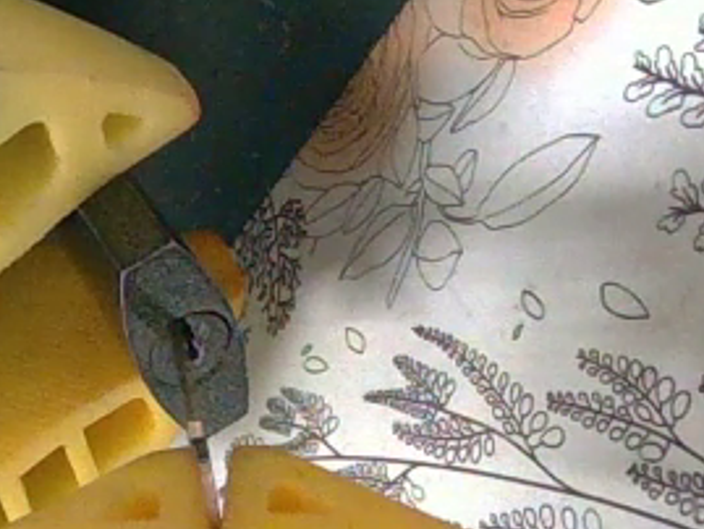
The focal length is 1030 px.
Can you tell how far the padlock at pixel <171, 326> is from the camera? In centimetres, please.

11.7

The surface at <611, 98> from the padlock at pixel <171, 326>, distance? In centimetres, please.

6.0

In terms of depth, which comes first from the camera: the surface at <95, 61> or the surface at <346, 106>?

surface at <95, 61>

